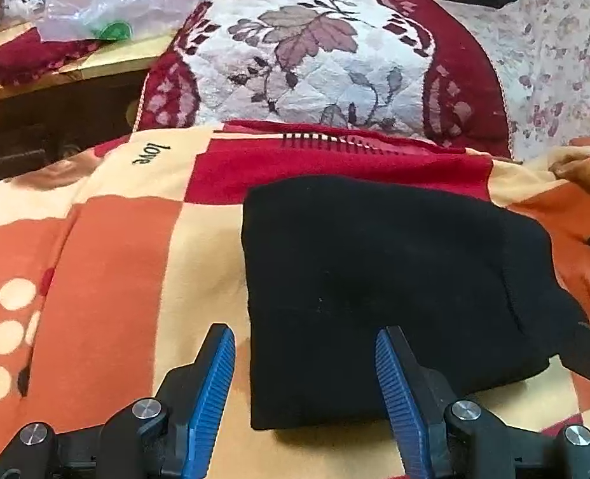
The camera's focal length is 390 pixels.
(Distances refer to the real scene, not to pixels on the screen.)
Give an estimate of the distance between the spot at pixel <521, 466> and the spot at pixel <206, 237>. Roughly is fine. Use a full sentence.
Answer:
The spot at pixel <521, 466> and the spot at pixel <206, 237> are 267 mm apart.
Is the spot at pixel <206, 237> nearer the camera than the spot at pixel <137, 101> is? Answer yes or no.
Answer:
Yes
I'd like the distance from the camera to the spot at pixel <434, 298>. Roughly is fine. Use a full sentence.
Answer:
Seen from the camera, the spot at pixel <434, 298> lies at a depth of 215 mm.
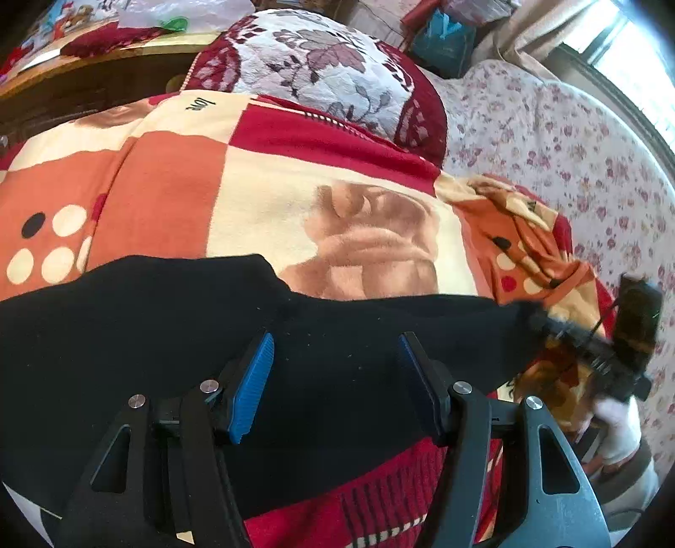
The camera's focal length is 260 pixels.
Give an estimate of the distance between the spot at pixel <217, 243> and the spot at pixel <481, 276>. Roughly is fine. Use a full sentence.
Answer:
The spot at pixel <217, 243> and the spot at pixel <481, 276> are 349 mm apart.
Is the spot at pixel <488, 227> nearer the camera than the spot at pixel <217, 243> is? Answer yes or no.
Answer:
No
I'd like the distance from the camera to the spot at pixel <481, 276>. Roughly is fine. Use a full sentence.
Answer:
Seen from the camera, the spot at pixel <481, 276> lies at a depth of 343 mm.
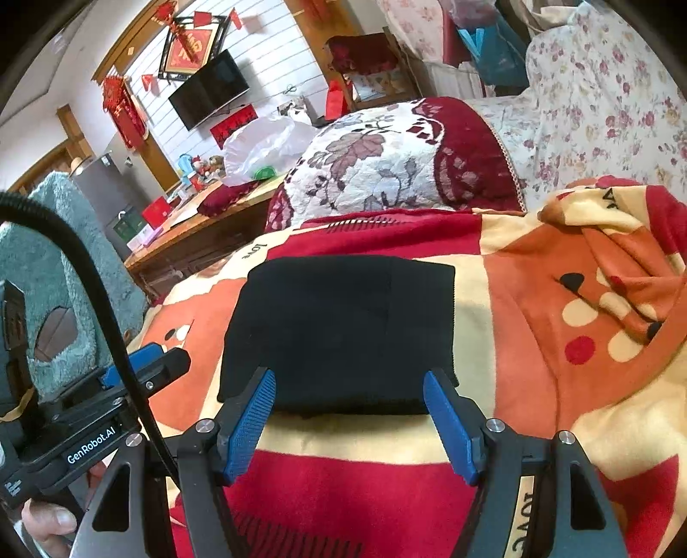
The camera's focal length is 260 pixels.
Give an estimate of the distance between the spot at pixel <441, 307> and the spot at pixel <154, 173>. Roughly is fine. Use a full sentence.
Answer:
The spot at pixel <441, 307> and the spot at pixel <154, 173> are 3186 mm apart.
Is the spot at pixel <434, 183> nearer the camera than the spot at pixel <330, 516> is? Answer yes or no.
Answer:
No
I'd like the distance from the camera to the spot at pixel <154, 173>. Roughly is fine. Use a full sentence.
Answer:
Seen from the camera, the spot at pixel <154, 173> lies at a depth of 2054 mm.
